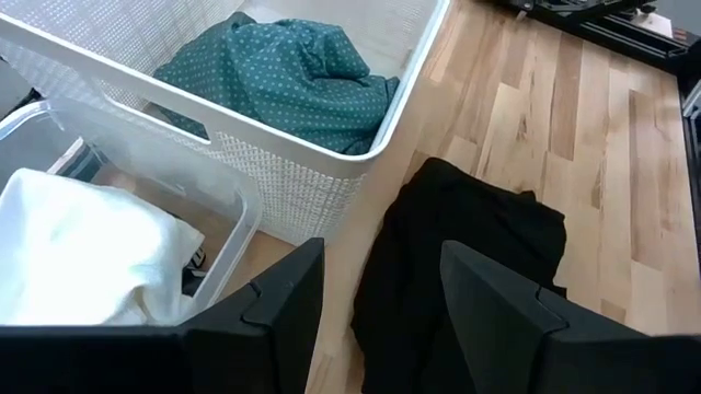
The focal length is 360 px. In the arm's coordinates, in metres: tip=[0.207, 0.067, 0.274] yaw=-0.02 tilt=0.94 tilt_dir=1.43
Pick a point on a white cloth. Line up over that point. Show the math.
White cloth: at (95, 250)
Where the gripper would land: (320, 378)
Error right in the picture: about -0.153 m
Error up in the picture: about 0.050 m
Picture right, in the arm's axes = (cos(yaw), sin(yaw)) = (cos(-0.02), sin(-0.02)) = (1.000, -0.020)
Picture up, in the arm's axes = (-sin(yaw), cos(yaw)) = (0.020, 1.000)
Move = error right * picture right + error up * picture up = -0.153 * (1.000, -0.020) + 0.050 * (0.020, 1.000) = (-0.152, 0.053) m
Target = tip + move = (0.207, 0.067) + (-0.152, 0.053) = (0.055, 0.120) m
Distance to move = sqrt((-0.152)^2 + 0.053^2) = 0.161 m
Lined up to begin with (within 0.02 m)? 0.161 >= 0.02, so no
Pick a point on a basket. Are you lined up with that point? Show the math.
Basket: at (310, 175)
Where the gripper would land: (320, 378)
Error right in the picture: about -0.025 m
Error up in the picture: about 0.090 m
Picture right, in the arm's axes = (cos(yaw), sin(yaw)) = (cos(-0.02), sin(-0.02)) = (1.000, -0.020)
Picture up, in the arm's axes = (-sin(yaw), cos(yaw)) = (0.020, 1.000)
Move = error right * picture right + error up * picture up = -0.025 * (1.000, -0.020) + 0.090 * (0.020, 1.000) = (-0.023, 0.090) m
Target = tip + move = (0.207, 0.067) + (-0.023, 0.090) = (0.184, 0.157) m
Distance to move = sqrt((-0.023)^2 + 0.090^2) = 0.093 m
Lined up (within 0.02 m)? 0.093 >= 0.02, so no
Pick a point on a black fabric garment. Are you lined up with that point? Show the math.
Black fabric garment: at (449, 207)
Where the gripper would land: (320, 378)
Error right in the picture: about 0.133 m
Error up in the picture: about 0.170 m
Picture right, in the arm's axes = (cos(yaw), sin(yaw)) = (cos(-0.02), sin(-0.02)) = (1.000, -0.020)
Picture up, in the arm's axes = (-sin(yaw), cos(yaw)) = (0.020, 1.000)
Move = error right * picture right + error up * picture up = 0.133 * (1.000, -0.020) + 0.170 * (0.020, 1.000) = (0.136, 0.167) m
Target = tip + move = (0.207, 0.067) + (0.136, 0.167) = (0.343, 0.234) m
Distance to move = sqrt(0.136^2 + 0.167^2) = 0.215 m
Lined up (within 0.02 m)? 0.215 >= 0.02, so no
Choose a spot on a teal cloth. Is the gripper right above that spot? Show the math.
Teal cloth: at (280, 70)
Where the gripper would land: (320, 378)
Error right in the picture: about -0.061 m
Error up in the picture: about 0.241 m
Picture right, in the arm's axes = (cos(yaw), sin(yaw)) = (cos(-0.02), sin(-0.02)) = (1.000, -0.020)
Picture up, in the arm's axes = (-sin(yaw), cos(yaw)) = (0.020, 1.000)
Move = error right * picture right + error up * picture up = -0.061 * (1.000, -0.020) + 0.241 * (0.020, 1.000) = (-0.056, 0.242) m
Target = tip + move = (0.207, 0.067) + (-0.056, 0.242) = (0.151, 0.309) m
Distance to move = sqrt((-0.056)^2 + 0.242^2) = 0.248 m
Lined up (within 0.02 m)? 0.248 >= 0.02, so no
